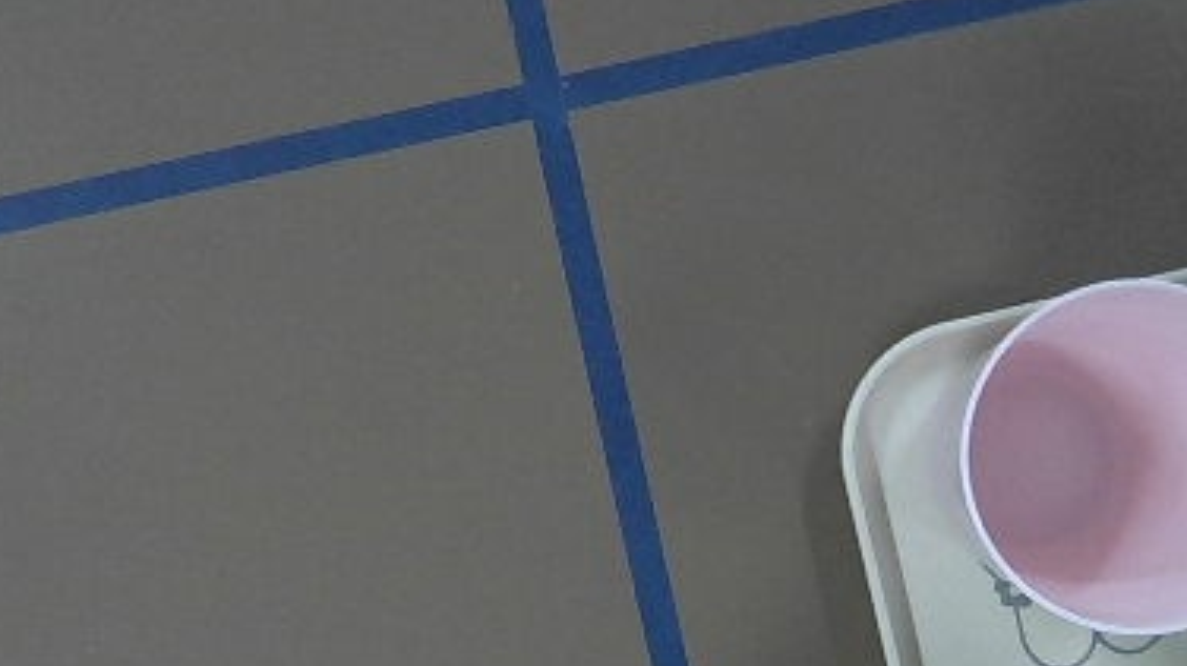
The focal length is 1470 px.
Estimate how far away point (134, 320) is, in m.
0.401
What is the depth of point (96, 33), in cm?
40.2
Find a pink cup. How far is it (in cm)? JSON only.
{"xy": [1134, 421], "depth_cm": 39.1}
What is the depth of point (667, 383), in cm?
40.1
